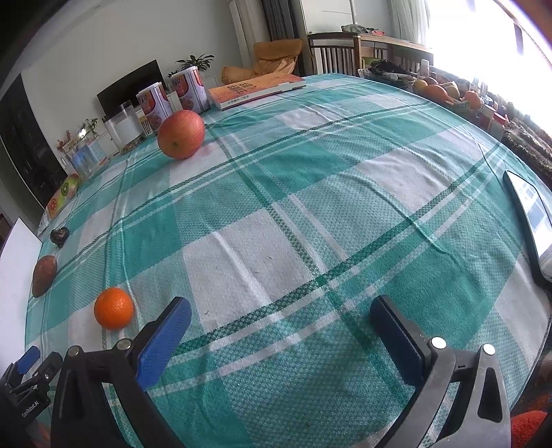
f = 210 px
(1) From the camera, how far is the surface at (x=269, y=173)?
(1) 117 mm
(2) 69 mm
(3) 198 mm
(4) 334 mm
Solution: 3
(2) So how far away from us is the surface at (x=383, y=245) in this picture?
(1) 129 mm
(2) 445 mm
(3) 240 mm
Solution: 1
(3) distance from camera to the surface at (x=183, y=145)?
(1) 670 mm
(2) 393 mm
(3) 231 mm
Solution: 3
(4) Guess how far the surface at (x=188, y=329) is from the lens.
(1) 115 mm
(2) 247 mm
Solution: 1
